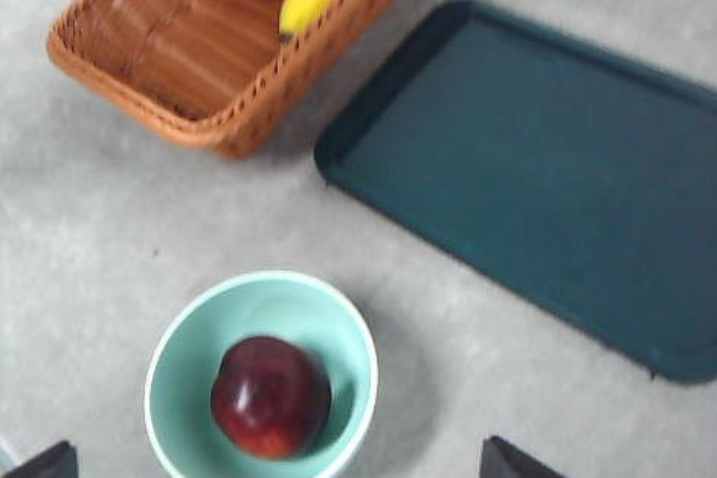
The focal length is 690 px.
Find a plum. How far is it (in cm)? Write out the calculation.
Position in the image: (270, 397)
Opposite edges: (215, 378), (326, 419)
Apparent size = sqrt((326 - 215)^2 + (419 - 378)^2) = 118 px
Real size: about 6.2 cm
Depth = focal length * real size / apparent size = 690 * 6.2 / 118 = 36.3 cm
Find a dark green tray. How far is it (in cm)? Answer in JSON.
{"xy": [557, 177], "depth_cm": 39.8}
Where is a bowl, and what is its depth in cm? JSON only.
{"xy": [179, 352], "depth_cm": 37.9}
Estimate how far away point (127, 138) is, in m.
0.520
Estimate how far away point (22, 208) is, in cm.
51.9
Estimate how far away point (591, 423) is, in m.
0.339
